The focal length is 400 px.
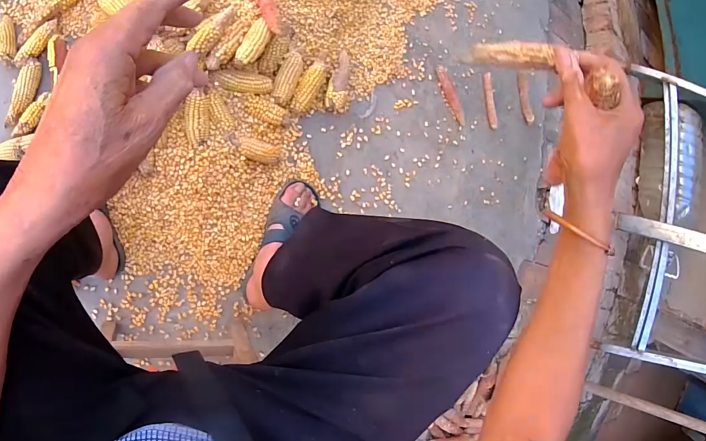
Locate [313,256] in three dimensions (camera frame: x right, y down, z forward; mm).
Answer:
(-53, 48, 530)

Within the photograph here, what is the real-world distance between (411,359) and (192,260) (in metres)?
0.49

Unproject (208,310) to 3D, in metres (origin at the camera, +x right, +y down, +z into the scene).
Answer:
(-0.270, 0.168, 0.699)

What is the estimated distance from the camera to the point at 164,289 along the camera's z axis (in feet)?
2.17

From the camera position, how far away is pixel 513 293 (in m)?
0.35

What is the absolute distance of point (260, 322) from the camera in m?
0.73

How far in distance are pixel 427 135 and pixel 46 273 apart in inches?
29.48

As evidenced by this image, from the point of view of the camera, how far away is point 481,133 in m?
0.90

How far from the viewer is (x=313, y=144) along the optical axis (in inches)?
29.19

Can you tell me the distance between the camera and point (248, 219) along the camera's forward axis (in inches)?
27.78

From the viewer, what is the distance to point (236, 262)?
0.71 meters

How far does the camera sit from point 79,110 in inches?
5.39

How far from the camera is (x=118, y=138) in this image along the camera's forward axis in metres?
0.15

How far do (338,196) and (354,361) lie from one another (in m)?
0.46

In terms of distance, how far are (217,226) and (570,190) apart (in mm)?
580

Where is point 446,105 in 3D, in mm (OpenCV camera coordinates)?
(216, -258, 850)
